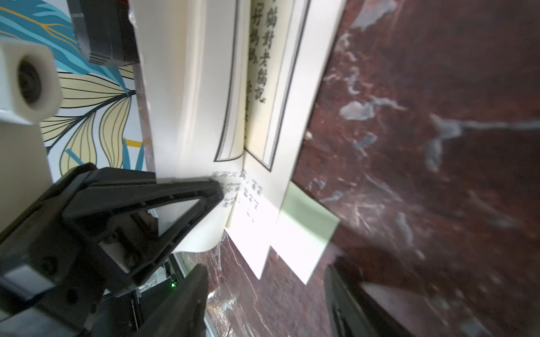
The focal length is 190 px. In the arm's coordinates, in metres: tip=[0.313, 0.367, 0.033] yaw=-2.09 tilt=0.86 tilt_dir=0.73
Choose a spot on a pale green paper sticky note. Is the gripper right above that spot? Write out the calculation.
Pale green paper sticky note: at (306, 225)
Going straight down, the gripper lands at: (298, 251)
Error right in the image ≈ 0.006 m
Error up in the image ≈ 0.018 m
Image right, in the arm's axes = (cos(yaw), sin(yaw)) = (cos(-2.09), sin(-2.09)) = (-0.496, -0.868)
Image up, in the arm's axes = (-sin(yaw), cos(yaw)) = (0.868, -0.496)
Move = error right × image right + error up × image up = 0.006 × (-0.496, -0.868) + 0.018 × (0.868, -0.496) = (0.013, -0.014) m
Target = tip + move = (0.313, 0.367) + (0.013, -0.014) = (0.326, 0.353) m
Length of the move = √(0.013² + (-0.014)²) = 0.019 m
Lined up (within 0.02 m)? 0.019 < 0.02, so yes
